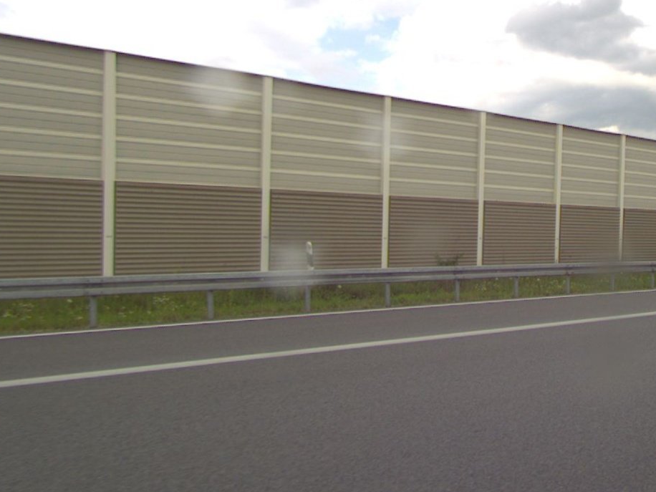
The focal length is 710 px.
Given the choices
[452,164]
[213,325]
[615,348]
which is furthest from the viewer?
[452,164]

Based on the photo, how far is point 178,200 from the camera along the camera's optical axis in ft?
62.7

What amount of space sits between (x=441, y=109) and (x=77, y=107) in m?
10.9

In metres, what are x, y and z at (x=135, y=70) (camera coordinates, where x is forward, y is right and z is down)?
(18.64, -4.61, -4.16)

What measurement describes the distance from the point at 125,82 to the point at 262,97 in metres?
3.51

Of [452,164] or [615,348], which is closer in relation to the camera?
[615,348]

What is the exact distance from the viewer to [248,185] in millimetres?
19994

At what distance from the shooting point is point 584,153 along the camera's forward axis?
27.0m

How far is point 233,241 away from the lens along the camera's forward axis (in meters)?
19.8

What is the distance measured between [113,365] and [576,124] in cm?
2244

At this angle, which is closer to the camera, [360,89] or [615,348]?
[615,348]

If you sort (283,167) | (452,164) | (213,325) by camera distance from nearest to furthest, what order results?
1. (213,325)
2. (283,167)
3. (452,164)

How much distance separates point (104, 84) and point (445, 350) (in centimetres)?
1240

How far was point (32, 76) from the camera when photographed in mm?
17602

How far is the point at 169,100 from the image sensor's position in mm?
19073

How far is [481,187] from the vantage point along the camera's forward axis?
2415cm

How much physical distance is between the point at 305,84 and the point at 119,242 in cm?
663

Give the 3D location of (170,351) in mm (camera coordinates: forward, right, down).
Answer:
(9553, -1933, 1276)

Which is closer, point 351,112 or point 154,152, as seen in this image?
point 154,152

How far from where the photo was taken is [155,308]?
15.8m

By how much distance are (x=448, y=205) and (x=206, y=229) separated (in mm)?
8186

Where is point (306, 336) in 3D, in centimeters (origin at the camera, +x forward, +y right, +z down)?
(1056, -28, 126)

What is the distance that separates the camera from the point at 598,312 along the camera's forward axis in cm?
1300
